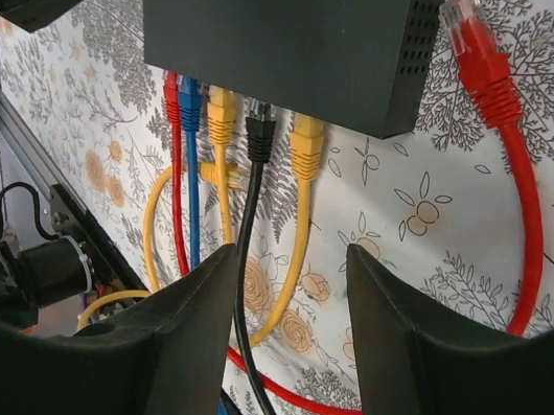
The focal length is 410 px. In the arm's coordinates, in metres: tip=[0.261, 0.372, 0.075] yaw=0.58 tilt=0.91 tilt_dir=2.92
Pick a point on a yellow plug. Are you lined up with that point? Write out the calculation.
Yellow plug: at (307, 140)
Where the gripper would land if lowered straight down: (369, 219)
Offset right in the image ≈ -0.022 m
Offset up in the image ≈ 0.035 m
Image right, in the arm's axes = (cos(yaw), sin(yaw)) = (cos(0.58), sin(0.58)) = (0.836, 0.548)
Image up, in the arm's axes = (-sin(yaw), cos(yaw)) = (-0.548, 0.836)
Move = offset right × image right + offset up × image up = -0.022 × (0.836, 0.548) + 0.035 × (-0.548, 0.836) = (-0.038, 0.017) m
New position = tip + move = (0.261, 0.372) + (-0.038, 0.017) = (0.223, 0.389) m
Length of the move = √((-0.038)² + 0.017²) = 0.042 m
Lined up (within 0.02 m)? 0.042 ≥ 0.02, so no
